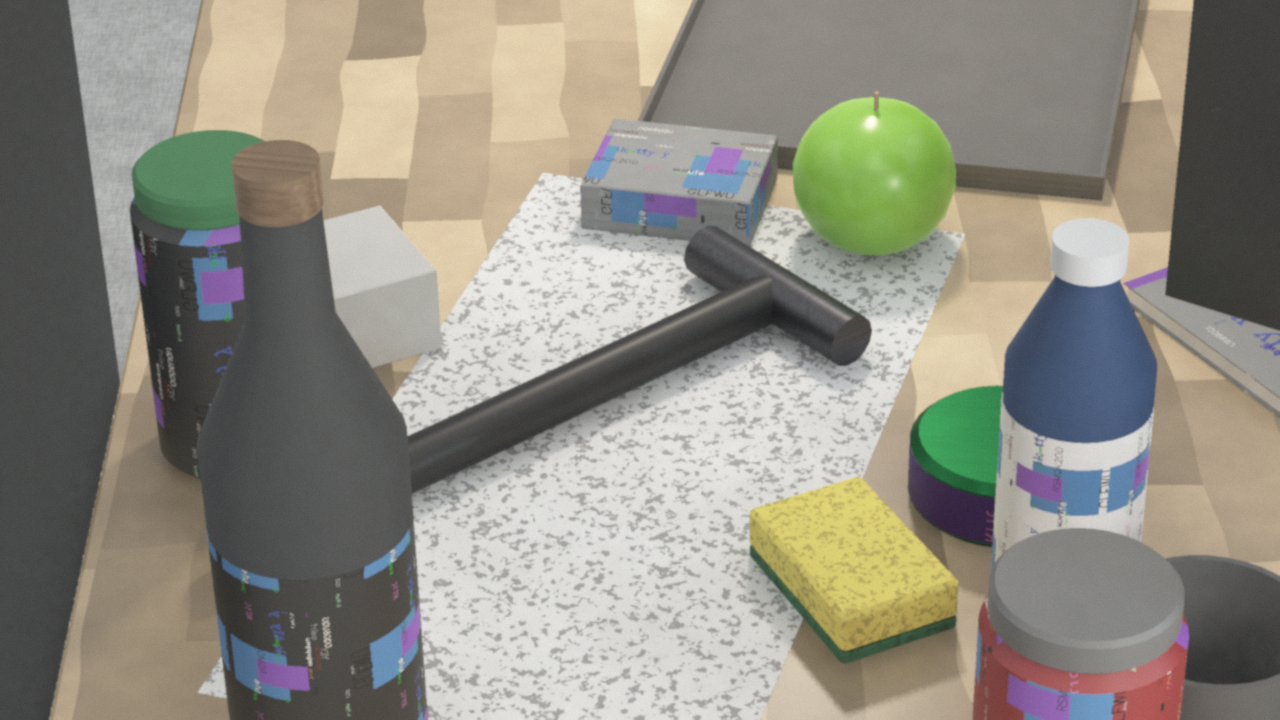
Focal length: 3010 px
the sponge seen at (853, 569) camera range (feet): 4.2
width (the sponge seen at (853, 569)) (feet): 0.2
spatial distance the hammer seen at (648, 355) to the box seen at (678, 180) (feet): 0.5
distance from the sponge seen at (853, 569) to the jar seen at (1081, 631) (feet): 0.8
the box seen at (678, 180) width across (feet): 0.3
